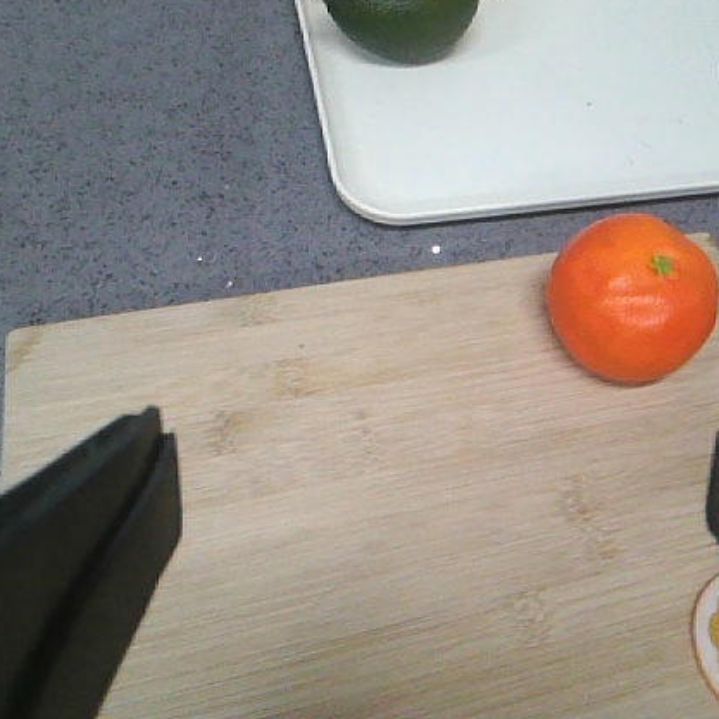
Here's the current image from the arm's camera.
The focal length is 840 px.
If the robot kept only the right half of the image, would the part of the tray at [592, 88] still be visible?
Yes
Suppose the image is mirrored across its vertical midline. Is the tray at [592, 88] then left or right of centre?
Left
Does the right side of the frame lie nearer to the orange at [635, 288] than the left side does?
Yes
